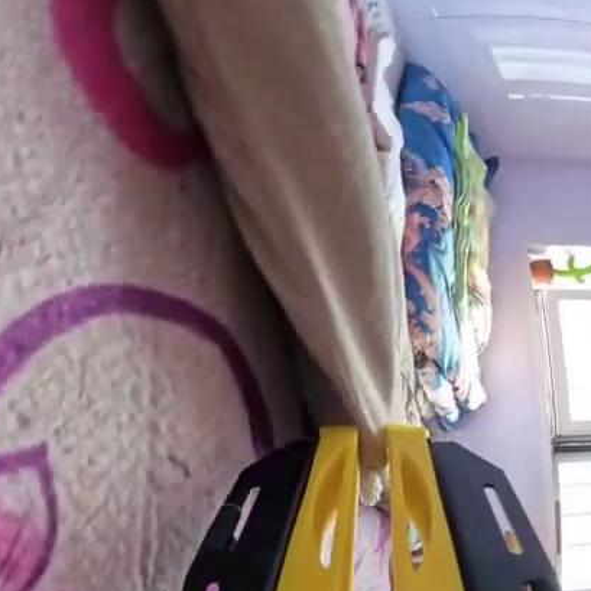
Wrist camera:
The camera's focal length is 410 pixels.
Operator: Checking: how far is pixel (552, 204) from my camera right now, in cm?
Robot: 168 centimetres
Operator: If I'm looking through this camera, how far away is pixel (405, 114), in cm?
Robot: 123 centimetres
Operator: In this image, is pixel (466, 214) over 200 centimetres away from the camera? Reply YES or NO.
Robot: NO
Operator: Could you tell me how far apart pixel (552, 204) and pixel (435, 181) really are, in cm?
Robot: 101 centimetres
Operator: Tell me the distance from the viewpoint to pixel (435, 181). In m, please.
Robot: 1.06 metres
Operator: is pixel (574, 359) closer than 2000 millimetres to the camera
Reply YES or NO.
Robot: YES
